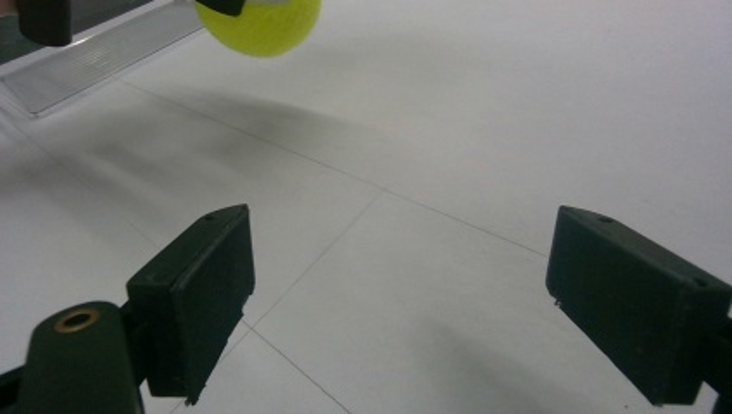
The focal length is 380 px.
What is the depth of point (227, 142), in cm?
25.4
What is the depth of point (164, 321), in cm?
6.8
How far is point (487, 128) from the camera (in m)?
0.219
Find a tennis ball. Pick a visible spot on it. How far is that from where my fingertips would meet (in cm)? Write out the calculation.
Where the fingertips would meet: pixel (394, 235), depth ≈ 11.2 cm
Tennis ball: pixel (273, 25), depth ≈ 19.6 cm
Forward = object depth − fingertip depth = 19.6 − 11.2 = 8.4 cm
Right of the fingertips ≈ -5.7 cm
Down from the fingertips ≈ -10.4 cm
Distance = √(forward² + right² + down²) = √(8.4² + (-5.7)² + (-10.4)²) = 14.5 cm
